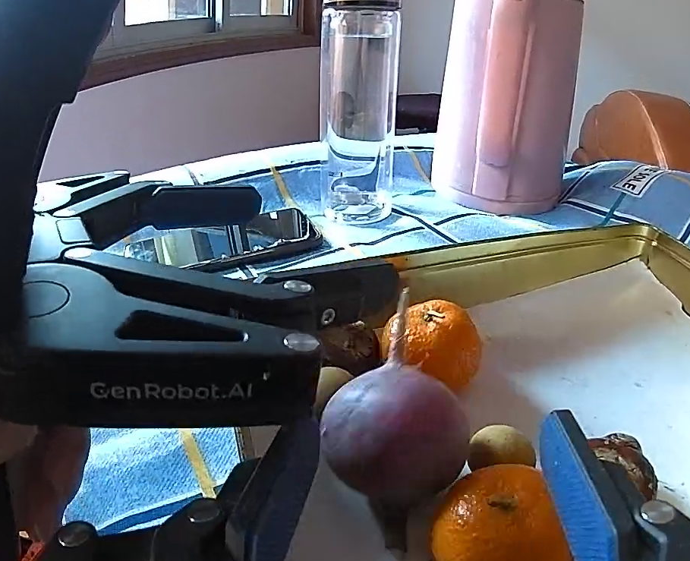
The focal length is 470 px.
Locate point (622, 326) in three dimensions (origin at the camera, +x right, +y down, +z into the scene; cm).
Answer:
(16.8, 2.7, 24.7)

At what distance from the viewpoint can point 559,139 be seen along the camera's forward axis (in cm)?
40.0

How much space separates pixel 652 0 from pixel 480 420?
2507 millimetres

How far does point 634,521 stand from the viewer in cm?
6.4

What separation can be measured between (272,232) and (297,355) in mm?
283

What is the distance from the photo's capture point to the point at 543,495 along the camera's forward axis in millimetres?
120

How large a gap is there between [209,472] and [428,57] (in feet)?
8.286

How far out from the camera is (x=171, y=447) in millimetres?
192

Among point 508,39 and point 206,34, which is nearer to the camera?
point 508,39

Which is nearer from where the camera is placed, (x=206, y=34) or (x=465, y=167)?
(x=465, y=167)

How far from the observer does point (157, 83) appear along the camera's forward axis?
133.3cm

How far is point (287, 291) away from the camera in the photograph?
0.115m

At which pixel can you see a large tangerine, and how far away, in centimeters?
(502, 534), 11.3 centimeters

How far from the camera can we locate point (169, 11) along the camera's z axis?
55.73 inches

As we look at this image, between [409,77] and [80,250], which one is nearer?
[80,250]

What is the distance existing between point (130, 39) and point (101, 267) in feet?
4.851

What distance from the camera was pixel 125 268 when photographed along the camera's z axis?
0.351 ft

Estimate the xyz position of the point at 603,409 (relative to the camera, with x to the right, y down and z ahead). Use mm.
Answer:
(123, 63, 194)
